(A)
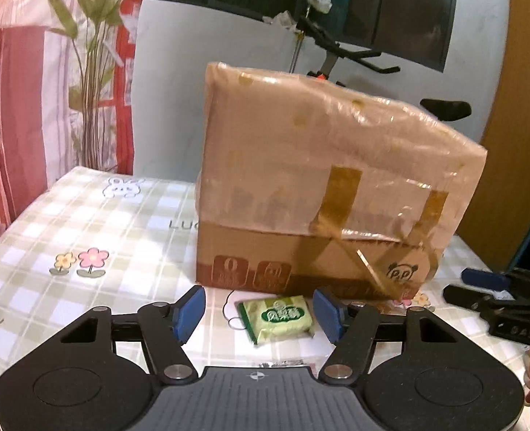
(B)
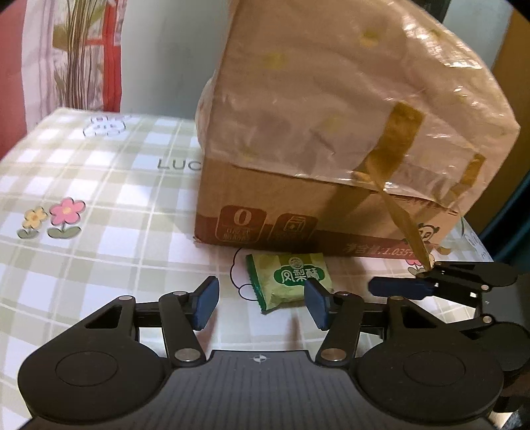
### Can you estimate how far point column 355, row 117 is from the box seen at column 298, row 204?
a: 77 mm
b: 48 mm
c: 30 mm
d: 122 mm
a

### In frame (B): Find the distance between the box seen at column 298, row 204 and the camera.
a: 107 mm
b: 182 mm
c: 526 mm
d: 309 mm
b

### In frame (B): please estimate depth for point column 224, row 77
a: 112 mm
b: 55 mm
a

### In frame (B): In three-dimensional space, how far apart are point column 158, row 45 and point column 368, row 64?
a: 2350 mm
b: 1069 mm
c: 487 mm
b

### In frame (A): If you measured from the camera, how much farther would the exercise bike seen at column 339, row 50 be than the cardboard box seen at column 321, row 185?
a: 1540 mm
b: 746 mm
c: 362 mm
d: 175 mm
b

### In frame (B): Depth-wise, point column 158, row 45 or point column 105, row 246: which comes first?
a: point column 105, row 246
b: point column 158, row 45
a

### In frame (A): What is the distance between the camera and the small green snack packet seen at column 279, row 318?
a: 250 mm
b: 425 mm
a

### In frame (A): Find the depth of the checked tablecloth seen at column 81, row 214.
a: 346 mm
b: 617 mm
a

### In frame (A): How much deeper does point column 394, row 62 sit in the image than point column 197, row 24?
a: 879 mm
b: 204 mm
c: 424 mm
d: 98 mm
b

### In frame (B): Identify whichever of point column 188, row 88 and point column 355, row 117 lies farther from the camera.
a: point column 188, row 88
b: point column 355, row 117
a

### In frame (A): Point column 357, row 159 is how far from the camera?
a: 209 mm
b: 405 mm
a

